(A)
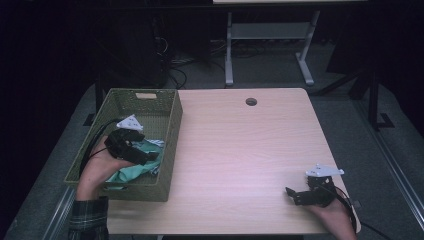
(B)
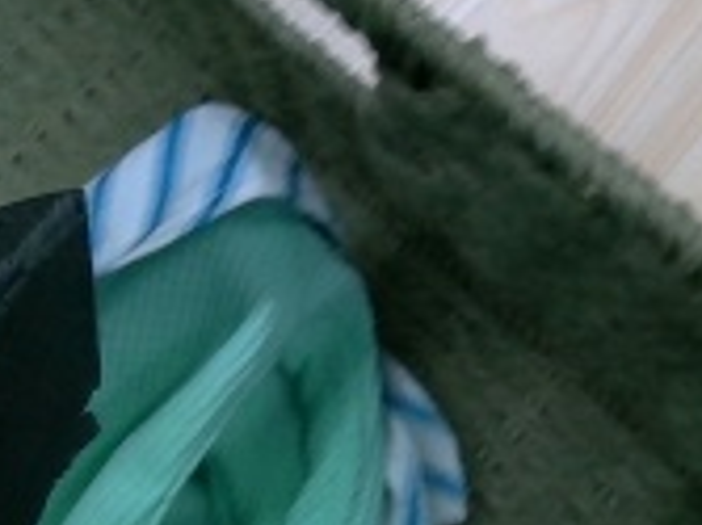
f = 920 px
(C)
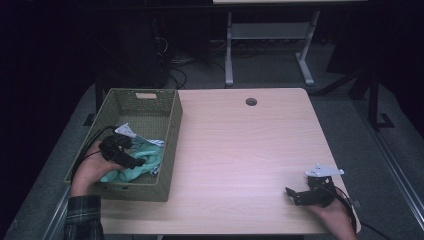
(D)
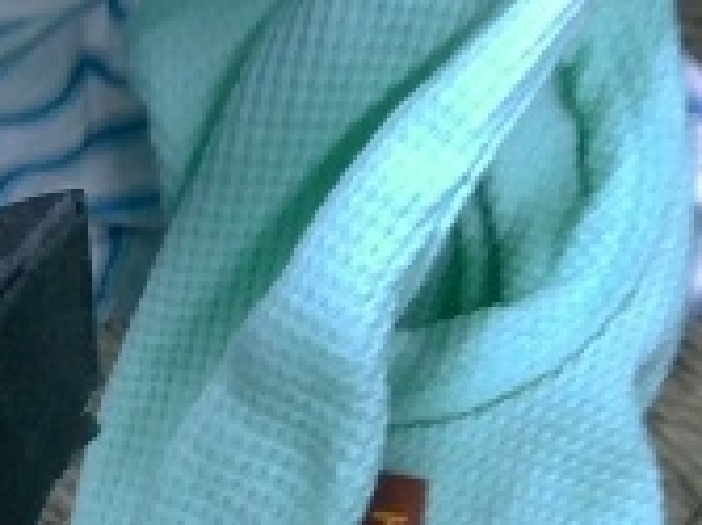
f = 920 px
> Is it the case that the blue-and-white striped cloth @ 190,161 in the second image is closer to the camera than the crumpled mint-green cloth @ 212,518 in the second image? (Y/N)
Y
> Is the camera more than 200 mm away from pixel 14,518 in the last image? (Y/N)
N
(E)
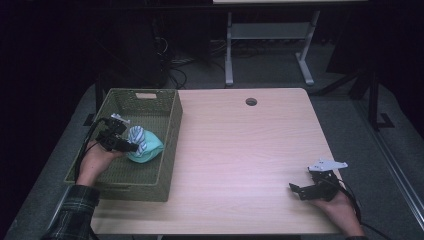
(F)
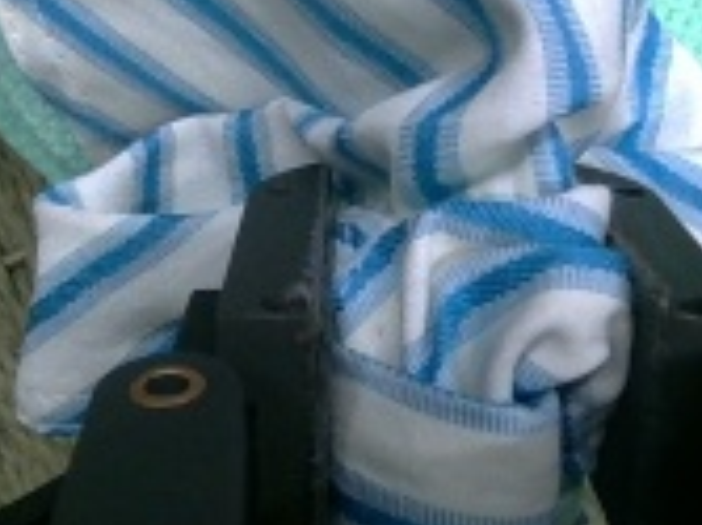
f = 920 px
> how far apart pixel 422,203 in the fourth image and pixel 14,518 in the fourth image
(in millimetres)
61 mm
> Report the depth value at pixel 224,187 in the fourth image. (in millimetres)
137 mm
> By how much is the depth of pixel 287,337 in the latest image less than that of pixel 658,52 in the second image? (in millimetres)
187 mm
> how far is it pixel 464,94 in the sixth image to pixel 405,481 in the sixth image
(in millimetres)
38 mm
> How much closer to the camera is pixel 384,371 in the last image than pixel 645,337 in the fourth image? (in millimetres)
60 mm
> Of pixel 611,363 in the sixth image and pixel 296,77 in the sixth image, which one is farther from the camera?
pixel 296,77 in the sixth image
